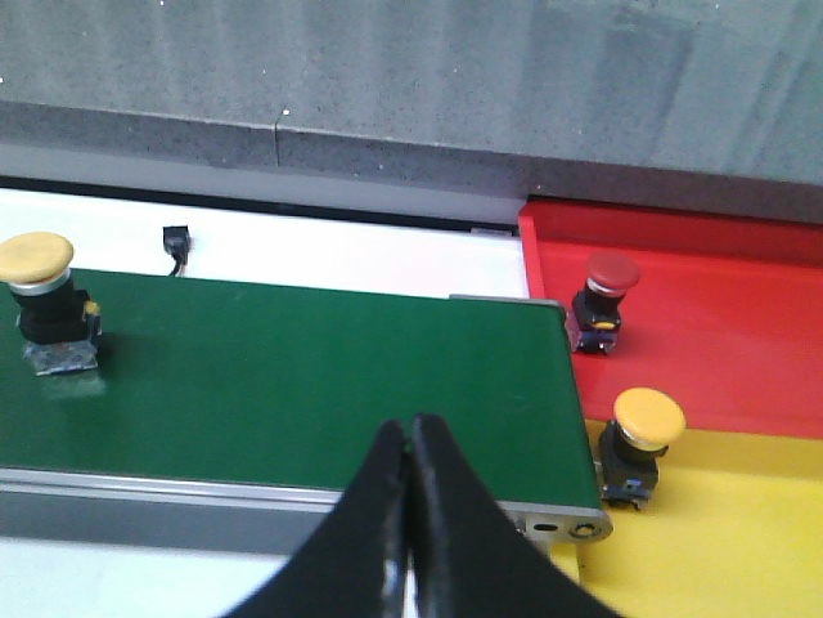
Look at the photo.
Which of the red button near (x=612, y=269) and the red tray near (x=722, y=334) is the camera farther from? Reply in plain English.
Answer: Farther: the red tray
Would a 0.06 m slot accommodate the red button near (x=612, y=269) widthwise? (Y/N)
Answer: Y
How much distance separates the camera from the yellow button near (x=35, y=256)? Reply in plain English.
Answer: 0.314 m or so.
